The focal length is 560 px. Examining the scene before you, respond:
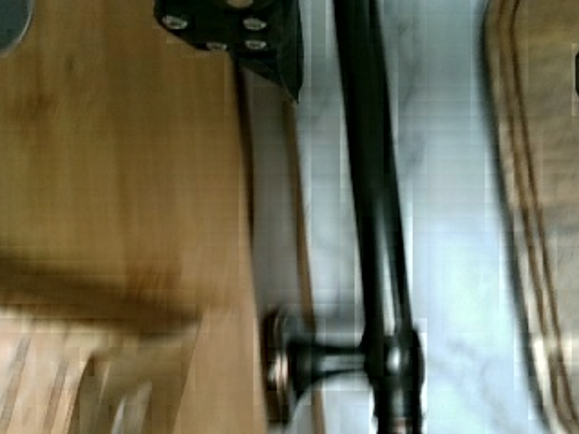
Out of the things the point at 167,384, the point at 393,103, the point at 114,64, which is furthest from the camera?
the point at 393,103

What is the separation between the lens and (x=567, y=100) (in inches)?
11.34

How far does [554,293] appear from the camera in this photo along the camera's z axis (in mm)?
286

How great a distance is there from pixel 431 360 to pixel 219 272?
0.16m

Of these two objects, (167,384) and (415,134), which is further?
(415,134)

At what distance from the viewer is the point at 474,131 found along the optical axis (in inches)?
12.19

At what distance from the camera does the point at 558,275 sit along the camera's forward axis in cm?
28.6

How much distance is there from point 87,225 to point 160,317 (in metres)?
0.05

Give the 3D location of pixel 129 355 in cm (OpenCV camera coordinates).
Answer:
(-4.6, 3.9, 16.4)

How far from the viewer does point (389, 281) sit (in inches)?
9.42

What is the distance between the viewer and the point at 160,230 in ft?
0.70

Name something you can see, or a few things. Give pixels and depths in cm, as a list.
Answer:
- long black bar handle (377, 225): 24.0 cm

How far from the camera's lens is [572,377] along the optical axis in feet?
0.93

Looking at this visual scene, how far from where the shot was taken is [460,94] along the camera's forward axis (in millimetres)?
312

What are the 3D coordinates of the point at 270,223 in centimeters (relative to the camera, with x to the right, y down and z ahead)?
(-0.8, 0.3, 24.4)

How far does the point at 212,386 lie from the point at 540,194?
7.66 inches

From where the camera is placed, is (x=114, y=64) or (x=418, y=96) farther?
(x=418, y=96)
